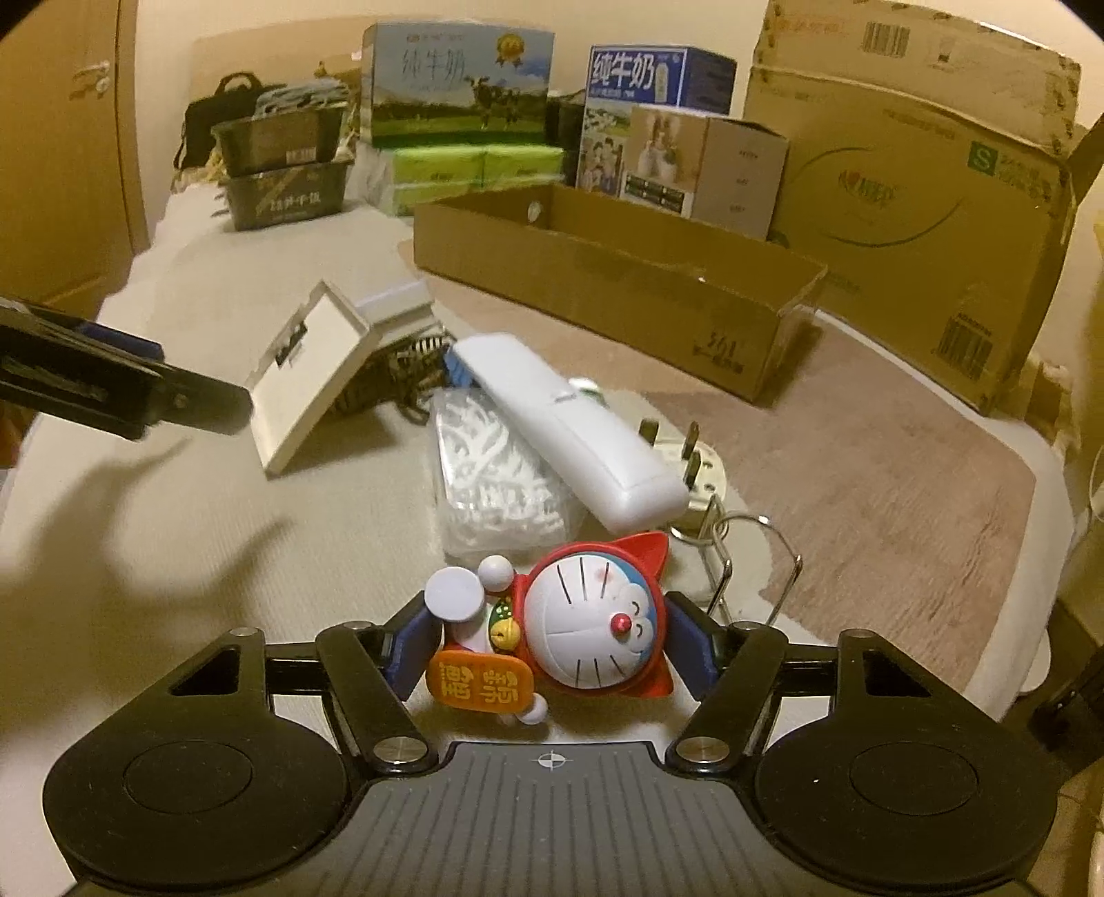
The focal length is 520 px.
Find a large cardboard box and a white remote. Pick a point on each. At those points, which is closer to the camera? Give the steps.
Large cardboard box: pixel (699, 166), depth ≈ 44.2 cm
White remote: pixel (595, 452), depth ≈ 19.4 cm
Compare the depths: 19.4 < 44.2
Answer: white remote
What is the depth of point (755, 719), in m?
0.063
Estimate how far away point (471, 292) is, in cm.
41.9
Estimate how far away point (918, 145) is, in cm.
33.0
